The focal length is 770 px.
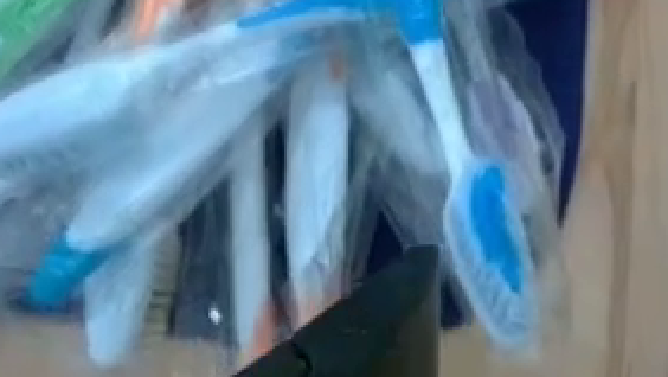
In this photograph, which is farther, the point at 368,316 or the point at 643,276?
the point at 643,276

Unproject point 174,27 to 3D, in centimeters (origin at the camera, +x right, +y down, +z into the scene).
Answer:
(-3.5, -3.6, 17.9)

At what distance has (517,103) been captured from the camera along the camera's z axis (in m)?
0.170

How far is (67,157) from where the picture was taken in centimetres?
17.2

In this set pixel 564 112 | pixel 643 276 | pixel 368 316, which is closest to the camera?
pixel 368 316

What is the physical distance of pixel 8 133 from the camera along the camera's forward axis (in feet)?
0.534

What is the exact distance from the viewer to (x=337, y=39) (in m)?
0.171

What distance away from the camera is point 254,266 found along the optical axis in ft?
0.542

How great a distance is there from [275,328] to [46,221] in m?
0.058

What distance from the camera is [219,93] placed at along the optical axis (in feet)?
0.552

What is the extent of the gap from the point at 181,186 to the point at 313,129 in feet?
0.098

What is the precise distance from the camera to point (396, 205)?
16.7 centimetres

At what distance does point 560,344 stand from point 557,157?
1.64 inches

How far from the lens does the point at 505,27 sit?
0.606 ft

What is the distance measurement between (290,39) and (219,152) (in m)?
0.029

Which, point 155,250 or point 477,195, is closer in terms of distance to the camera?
point 477,195

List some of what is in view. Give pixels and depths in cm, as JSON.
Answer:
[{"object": "blue-and-white brush", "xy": [427, 48], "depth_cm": 15.5}]

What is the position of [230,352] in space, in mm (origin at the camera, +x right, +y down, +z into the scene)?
(-20, 34, 169)
